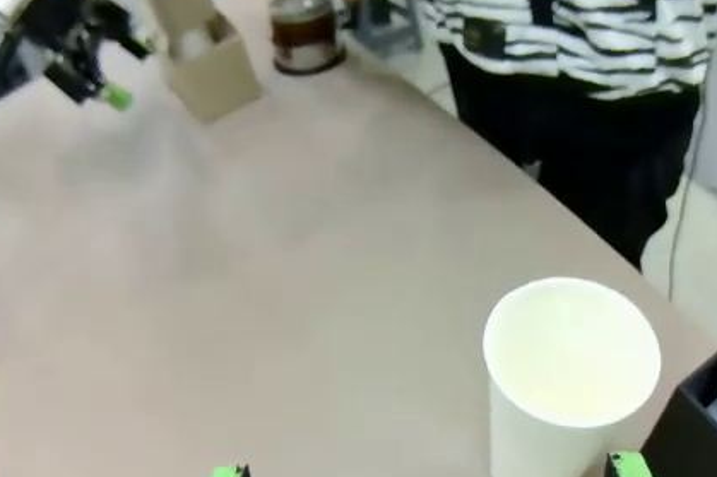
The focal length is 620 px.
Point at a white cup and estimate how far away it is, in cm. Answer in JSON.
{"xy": [572, 354], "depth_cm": 33.7}
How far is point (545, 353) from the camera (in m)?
0.345
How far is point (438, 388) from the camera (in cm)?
47.6
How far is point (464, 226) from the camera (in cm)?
57.3
